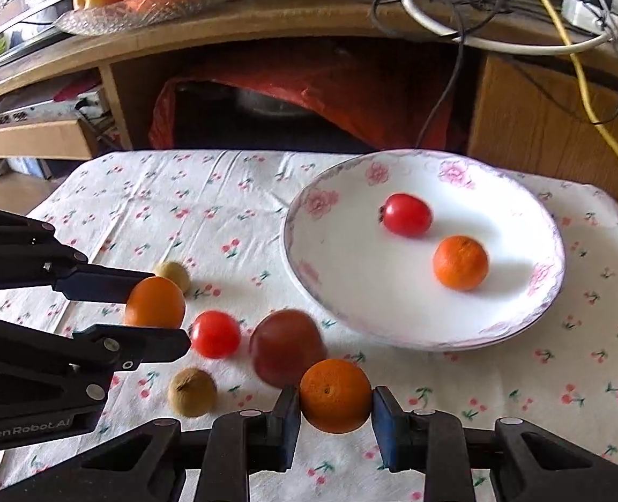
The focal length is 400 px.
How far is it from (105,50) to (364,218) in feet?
1.04

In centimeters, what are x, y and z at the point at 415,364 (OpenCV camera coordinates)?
(5.8, 6.2, 20.6)

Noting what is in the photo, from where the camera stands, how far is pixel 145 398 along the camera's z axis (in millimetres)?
204

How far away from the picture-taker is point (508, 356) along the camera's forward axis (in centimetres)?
20.1

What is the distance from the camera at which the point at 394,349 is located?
0.21 metres

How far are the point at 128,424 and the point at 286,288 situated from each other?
0.13 m

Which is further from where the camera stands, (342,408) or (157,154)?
(157,154)

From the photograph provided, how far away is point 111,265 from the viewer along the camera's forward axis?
0.930 ft

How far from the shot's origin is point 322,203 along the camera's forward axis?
28.1cm

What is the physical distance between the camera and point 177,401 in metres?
0.18

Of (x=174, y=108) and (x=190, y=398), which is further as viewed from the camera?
(x=174, y=108)

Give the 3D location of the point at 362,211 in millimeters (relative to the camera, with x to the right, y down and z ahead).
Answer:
(39, -29, 287)

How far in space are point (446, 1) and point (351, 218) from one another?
0.20m

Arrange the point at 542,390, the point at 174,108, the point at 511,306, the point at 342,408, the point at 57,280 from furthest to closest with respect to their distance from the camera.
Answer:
the point at 174,108, the point at 511,306, the point at 542,390, the point at 57,280, the point at 342,408

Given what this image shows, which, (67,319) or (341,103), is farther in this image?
(341,103)

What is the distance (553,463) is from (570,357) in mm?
167

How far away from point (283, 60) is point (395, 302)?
0.32 meters

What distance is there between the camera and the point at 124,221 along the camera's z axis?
31.8 centimetres

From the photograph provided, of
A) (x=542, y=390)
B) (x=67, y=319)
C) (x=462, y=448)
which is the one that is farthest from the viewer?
(x=67, y=319)

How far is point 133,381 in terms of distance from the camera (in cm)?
21.3

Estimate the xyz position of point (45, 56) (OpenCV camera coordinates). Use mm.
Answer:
(-361, -276, 409)

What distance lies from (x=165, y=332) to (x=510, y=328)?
164mm

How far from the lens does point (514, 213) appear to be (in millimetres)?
257
